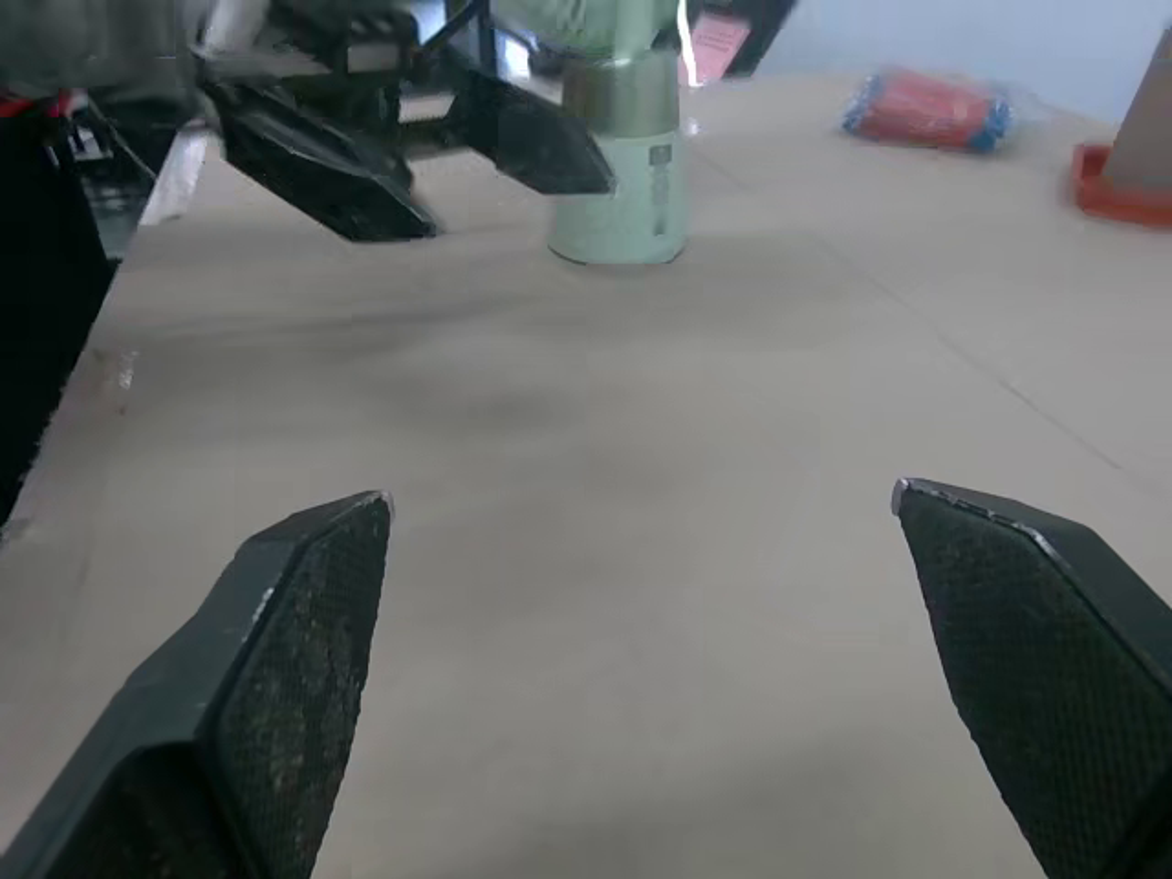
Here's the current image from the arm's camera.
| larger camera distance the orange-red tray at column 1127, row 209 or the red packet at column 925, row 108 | red packet |
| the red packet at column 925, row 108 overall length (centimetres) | 11.8 |
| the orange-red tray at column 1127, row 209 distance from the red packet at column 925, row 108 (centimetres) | 16.7 |
